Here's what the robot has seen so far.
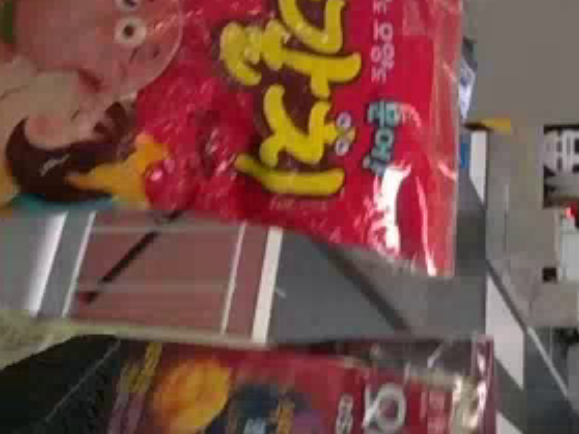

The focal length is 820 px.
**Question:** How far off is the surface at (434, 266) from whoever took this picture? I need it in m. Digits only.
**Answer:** 0.341

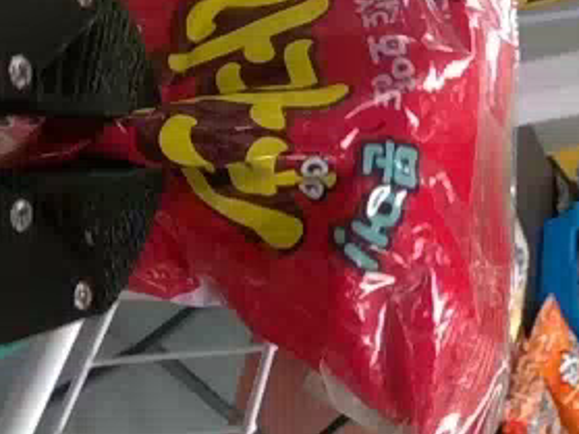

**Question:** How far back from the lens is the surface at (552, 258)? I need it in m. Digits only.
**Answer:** 1.381

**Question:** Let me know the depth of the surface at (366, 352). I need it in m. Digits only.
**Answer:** 0.176

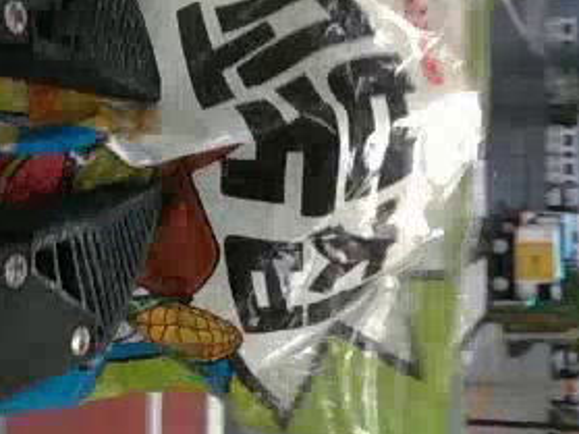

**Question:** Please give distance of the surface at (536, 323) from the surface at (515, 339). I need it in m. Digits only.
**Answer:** 0.232

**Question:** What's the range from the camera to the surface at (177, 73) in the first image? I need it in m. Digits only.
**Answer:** 0.300

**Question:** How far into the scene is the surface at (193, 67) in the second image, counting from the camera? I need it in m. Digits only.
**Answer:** 0.167

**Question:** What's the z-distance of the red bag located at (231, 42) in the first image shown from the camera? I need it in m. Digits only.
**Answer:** 0.304

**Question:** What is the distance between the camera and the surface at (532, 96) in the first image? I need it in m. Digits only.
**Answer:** 2.354

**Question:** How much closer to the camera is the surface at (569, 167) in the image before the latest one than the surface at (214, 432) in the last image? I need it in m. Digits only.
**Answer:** 0.987

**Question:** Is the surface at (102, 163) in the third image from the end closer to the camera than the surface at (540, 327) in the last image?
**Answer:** yes

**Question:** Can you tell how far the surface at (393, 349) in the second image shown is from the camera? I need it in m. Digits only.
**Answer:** 0.177

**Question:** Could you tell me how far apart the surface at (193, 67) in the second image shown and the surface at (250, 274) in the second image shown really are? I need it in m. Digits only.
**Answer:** 0.045

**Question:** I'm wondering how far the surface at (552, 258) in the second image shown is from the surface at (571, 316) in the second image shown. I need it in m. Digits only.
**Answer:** 0.104

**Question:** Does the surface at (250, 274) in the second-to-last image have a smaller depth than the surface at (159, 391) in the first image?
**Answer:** yes

